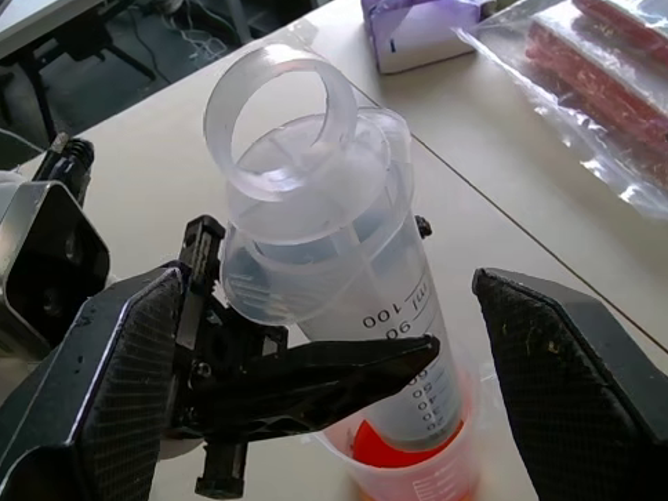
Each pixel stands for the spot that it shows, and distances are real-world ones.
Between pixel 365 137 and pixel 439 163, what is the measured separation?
11.98 inches

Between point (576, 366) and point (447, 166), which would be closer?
point (576, 366)

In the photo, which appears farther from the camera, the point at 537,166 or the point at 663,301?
the point at 537,166

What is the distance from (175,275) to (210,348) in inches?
2.33

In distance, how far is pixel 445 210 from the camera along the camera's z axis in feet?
1.277

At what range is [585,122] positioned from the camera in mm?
381

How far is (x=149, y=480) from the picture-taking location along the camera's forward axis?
0.253 ft

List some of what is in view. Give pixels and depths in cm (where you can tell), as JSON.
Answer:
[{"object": "little red liquid", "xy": [382, 452]}, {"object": "syringe", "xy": [334, 254], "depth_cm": 12.9}, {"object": "small cup", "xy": [410, 475], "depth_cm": 21.0}]

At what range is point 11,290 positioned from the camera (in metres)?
0.122

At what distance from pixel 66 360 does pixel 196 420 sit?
0.091 meters

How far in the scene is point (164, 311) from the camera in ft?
0.300

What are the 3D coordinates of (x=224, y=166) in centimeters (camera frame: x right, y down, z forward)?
(-2.6, -2.0, 12.6)

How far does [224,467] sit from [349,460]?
0.217 ft

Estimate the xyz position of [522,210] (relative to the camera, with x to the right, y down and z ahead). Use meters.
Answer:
(0.124, -0.027, 0.373)

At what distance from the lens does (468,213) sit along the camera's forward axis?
38.3cm

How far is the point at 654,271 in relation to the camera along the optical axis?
324 millimetres

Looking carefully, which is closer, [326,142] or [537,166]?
[326,142]

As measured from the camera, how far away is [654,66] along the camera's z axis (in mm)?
360
